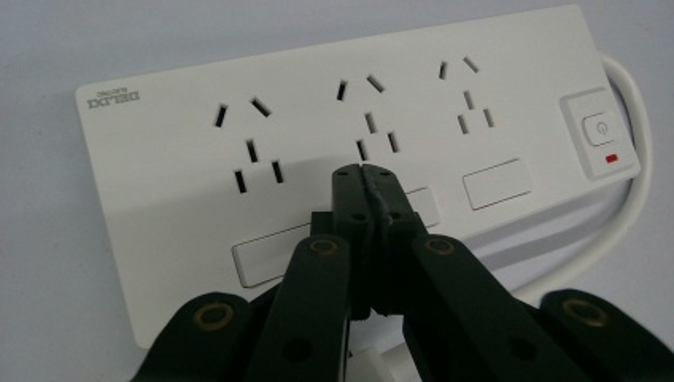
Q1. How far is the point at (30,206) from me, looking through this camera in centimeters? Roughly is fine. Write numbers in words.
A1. Twelve centimetres

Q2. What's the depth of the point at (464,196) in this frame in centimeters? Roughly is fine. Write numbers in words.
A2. Thirteen centimetres

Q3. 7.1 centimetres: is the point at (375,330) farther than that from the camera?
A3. Yep

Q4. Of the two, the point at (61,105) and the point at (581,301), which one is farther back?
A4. The point at (61,105)

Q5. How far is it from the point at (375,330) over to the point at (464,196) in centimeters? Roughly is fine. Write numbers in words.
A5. Seven centimetres

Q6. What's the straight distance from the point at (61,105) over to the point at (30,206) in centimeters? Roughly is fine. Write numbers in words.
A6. Four centimetres

